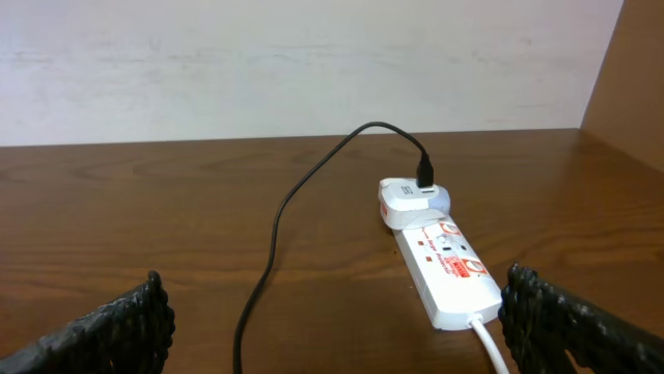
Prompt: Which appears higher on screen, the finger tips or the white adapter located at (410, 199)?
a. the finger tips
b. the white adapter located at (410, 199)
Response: b

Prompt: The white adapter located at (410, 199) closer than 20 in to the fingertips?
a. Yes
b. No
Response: a

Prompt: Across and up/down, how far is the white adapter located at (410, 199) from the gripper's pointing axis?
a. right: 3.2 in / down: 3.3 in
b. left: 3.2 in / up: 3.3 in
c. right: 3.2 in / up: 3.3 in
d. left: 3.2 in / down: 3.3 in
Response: a

